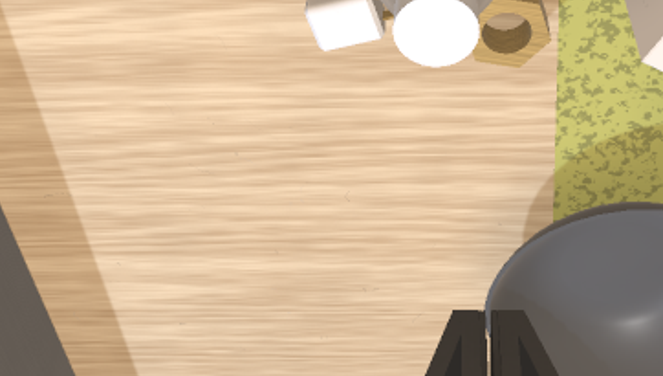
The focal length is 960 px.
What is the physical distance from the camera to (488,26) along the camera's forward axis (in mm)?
474

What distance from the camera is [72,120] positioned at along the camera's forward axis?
0.544 metres

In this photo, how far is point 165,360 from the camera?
69.3 cm

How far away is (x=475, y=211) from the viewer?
0.568 metres

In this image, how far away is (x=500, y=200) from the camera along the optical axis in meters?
0.560

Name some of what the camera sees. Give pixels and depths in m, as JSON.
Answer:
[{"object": "nut", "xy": [517, 37], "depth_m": 0.467}, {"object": "charger", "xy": [345, 13], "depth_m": 0.452}]

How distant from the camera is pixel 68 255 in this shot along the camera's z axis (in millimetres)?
623
